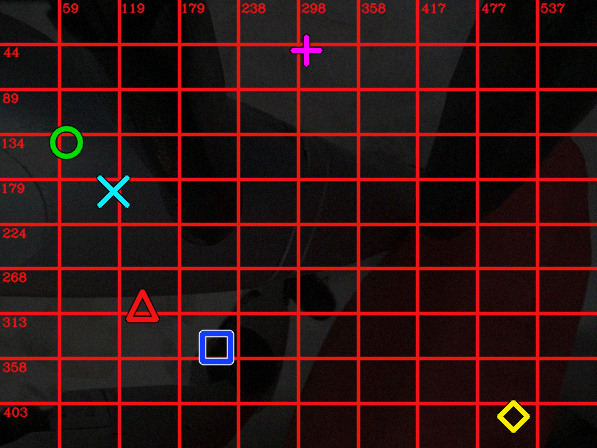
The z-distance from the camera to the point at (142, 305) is 857 mm.
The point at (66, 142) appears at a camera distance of 104 mm.
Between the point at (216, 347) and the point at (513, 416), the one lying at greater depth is the point at (216, 347).
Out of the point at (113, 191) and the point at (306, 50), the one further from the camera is the point at (306, 50).
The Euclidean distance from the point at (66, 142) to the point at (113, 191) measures 18 mm.
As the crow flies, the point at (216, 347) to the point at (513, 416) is 331 mm.
